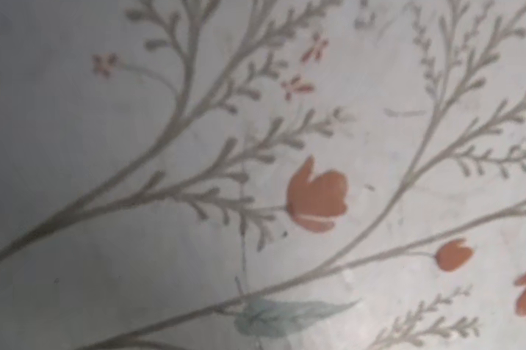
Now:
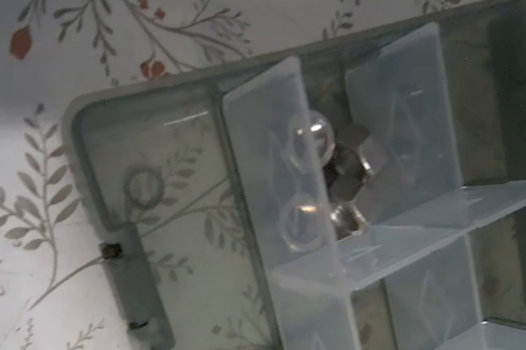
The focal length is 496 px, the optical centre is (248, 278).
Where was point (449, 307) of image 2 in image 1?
out of view
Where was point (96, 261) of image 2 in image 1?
out of view
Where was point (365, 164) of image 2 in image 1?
out of view
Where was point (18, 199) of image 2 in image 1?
out of view
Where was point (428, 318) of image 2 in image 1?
out of view
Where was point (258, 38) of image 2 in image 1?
out of view
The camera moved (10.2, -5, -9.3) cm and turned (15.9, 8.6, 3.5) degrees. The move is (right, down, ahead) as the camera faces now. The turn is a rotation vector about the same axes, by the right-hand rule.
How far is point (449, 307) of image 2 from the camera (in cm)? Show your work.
In image 1: out of view, so can't triangulate
Depth by eye ≈ 21.3 cm
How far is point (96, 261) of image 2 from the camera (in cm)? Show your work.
In image 1: out of view, so can't triangulate
Depth by eye ≈ 19.0 cm
